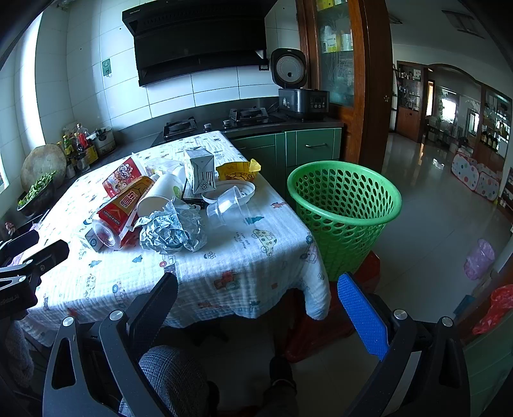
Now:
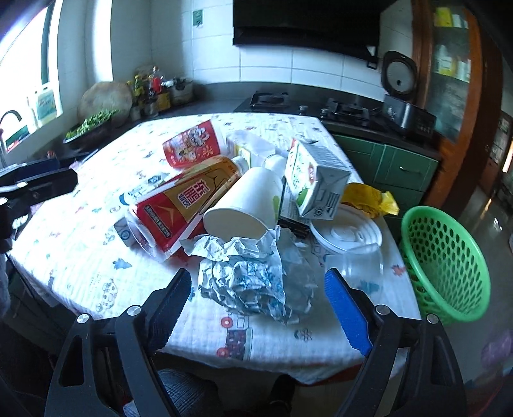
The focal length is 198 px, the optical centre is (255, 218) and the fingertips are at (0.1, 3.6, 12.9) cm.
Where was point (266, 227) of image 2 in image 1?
[168, 200]
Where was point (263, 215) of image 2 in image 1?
[166, 195]
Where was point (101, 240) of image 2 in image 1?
[77, 257]
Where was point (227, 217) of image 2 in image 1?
[148, 202]
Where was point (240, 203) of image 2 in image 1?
[153, 193]
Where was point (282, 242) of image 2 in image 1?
[177, 203]
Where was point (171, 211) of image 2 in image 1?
[118, 211]
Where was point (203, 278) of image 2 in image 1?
[141, 237]
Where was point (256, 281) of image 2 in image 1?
[165, 223]
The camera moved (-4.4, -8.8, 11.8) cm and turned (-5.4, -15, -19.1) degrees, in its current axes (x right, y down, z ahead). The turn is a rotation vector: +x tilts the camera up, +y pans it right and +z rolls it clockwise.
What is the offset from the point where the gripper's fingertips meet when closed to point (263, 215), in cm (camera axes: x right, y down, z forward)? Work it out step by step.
Same point in image 1: (166, 195)
Lens distortion: too large to triangulate
Depth: about 17.5 cm
Right of the camera = (x - centre x) * depth / focal length = (263 - 255) * 17.5 / 198 = 0.7 cm
Down from the camera = (y - centre y) * depth / focal length = (215 - 218) * 17.5 / 198 = -0.3 cm
Offset = (right, down, depth) - fingertips = (0.7, -0.3, 17.5) - (0.1, 3.6, 12.9) = (0.6, -3.9, 4.6) cm
Between the fingers? no
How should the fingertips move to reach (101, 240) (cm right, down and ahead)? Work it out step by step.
Same point in image 1: (77, 257)
Lens distortion: too large to triangulate
Depth: about 22.1 cm
Right of the camera: about -22.2 cm
Down from the camera: about 3.2 cm
Offset = (right, down, depth) - fingertips = (-22.2, 3.2, 22.1) - (0.1, 3.6, 12.9) = (-22.3, -0.4, 9.2) cm
Between the fingers? no
